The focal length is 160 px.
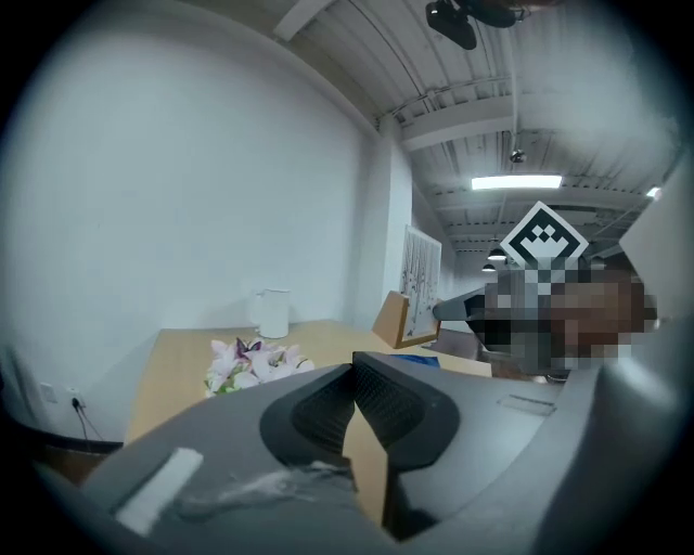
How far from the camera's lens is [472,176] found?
6.857 ft

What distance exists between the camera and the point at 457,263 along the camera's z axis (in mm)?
4420

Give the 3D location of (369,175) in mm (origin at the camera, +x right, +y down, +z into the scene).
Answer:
(205, -974, 1461)

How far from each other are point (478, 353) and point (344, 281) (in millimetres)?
2790

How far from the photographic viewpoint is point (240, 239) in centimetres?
71.4

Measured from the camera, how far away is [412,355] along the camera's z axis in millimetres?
629

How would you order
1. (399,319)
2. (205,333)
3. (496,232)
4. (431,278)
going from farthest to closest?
(496,232), (205,333), (431,278), (399,319)

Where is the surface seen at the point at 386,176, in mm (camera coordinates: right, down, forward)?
(348, -893, 1345)

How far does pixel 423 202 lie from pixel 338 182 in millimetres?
2035

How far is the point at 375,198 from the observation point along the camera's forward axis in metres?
1.392

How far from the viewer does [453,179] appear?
7.572 ft

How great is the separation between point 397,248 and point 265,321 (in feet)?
3.921

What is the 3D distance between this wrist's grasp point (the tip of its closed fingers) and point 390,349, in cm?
69.0

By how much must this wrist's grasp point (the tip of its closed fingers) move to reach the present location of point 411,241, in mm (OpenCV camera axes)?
(66, -92, 73)

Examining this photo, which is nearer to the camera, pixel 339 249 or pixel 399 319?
pixel 399 319

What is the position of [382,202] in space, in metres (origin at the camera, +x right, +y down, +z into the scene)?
(0.296, -0.628, 1.348)

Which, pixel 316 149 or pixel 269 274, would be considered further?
pixel 316 149

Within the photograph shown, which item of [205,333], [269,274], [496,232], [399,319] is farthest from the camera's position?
[496,232]

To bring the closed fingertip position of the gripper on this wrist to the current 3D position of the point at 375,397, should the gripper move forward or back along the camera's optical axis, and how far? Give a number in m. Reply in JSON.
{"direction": "back", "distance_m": 0.030}

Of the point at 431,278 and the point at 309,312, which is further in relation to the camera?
the point at 309,312

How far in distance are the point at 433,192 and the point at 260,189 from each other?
3.217 metres

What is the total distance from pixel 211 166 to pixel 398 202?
1427mm

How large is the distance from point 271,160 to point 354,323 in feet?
4.388

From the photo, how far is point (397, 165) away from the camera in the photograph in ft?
4.638

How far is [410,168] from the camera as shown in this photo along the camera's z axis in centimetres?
166.3

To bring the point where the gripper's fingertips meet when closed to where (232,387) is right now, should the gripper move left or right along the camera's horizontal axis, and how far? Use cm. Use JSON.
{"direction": "left", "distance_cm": 14.9}

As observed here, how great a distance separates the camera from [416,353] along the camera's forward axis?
25.80 inches
